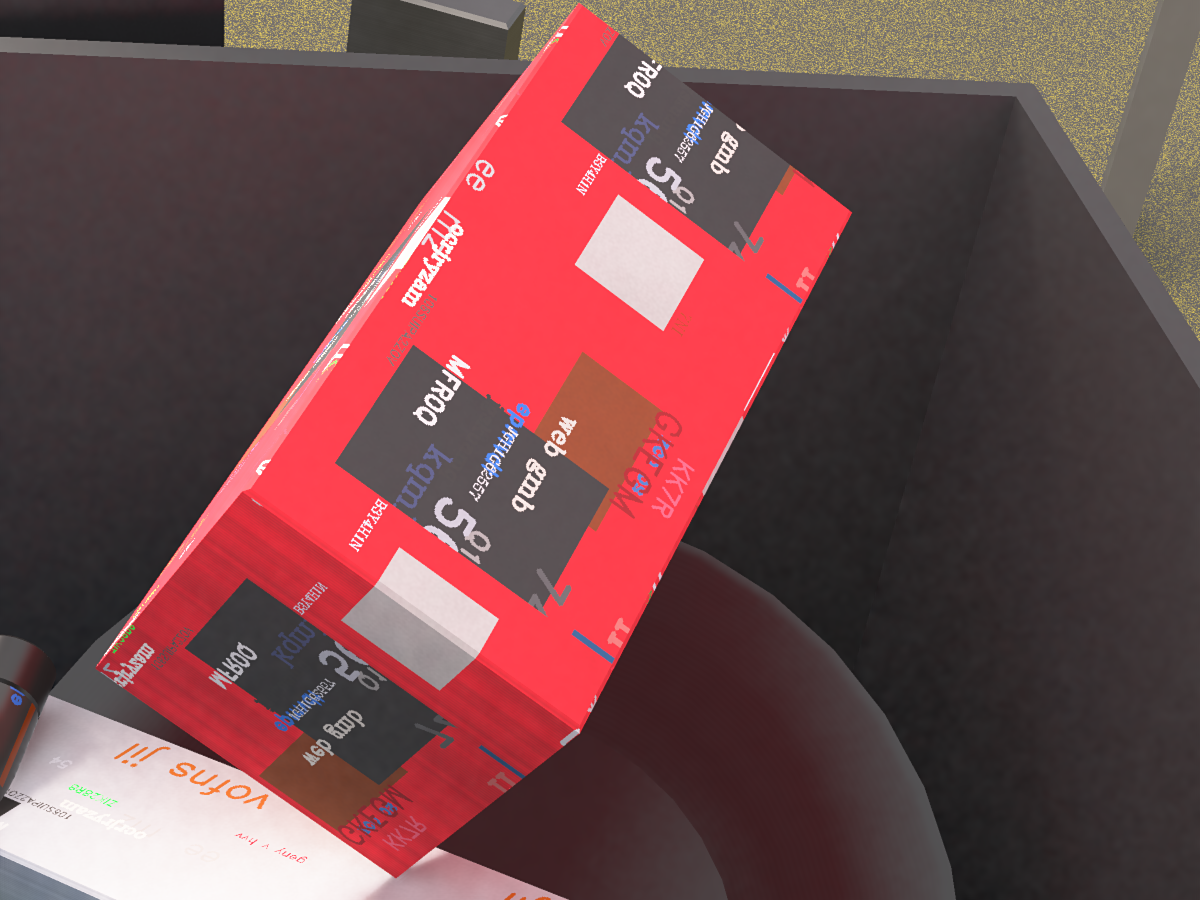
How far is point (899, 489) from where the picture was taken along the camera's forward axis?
2.131 ft

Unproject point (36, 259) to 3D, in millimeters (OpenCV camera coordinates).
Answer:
(-122, -41, 560)

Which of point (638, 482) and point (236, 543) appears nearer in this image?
point (236, 543)

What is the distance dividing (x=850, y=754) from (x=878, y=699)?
0.400ft

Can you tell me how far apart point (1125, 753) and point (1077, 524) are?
5.2 cm

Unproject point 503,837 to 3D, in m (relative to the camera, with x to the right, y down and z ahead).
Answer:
(-0.021, 0.083, 0.552)

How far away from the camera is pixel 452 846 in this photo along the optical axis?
0.551 m

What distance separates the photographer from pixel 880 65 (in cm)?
315.3

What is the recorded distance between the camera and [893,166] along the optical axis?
589 mm

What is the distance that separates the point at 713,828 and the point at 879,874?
3.8cm

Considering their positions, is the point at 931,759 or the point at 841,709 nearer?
the point at 841,709

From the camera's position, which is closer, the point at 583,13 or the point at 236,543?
the point at 236,543

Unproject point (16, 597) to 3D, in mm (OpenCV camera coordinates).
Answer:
(-139, 35, 616)

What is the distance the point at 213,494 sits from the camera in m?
0.609

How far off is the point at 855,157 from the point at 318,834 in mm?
208

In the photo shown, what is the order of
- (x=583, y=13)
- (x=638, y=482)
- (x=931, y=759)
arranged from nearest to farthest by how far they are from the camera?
1. (x=638, y=482)
2. (x=583, y=13)
3. (x=931, y=759)

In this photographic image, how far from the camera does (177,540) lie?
61.5 centimetres

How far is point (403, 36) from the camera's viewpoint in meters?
2.435

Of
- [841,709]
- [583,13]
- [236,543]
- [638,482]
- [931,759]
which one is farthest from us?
[931,759]

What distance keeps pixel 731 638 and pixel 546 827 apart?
0.057 meters

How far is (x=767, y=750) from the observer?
55.2 centimetres

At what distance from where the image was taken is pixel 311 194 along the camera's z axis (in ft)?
1.849

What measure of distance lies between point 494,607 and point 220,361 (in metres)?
0.196
